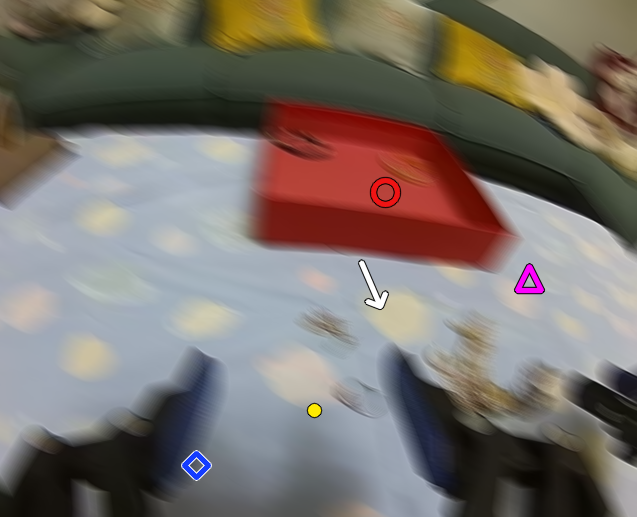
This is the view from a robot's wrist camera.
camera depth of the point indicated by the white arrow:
248 millimetres
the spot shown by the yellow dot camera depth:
180 millimetres
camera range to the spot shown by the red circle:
372 millimetres
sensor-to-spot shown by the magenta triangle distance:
315 millimetres
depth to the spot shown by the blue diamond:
142 millimetres
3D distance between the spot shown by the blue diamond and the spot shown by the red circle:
332 millimetres
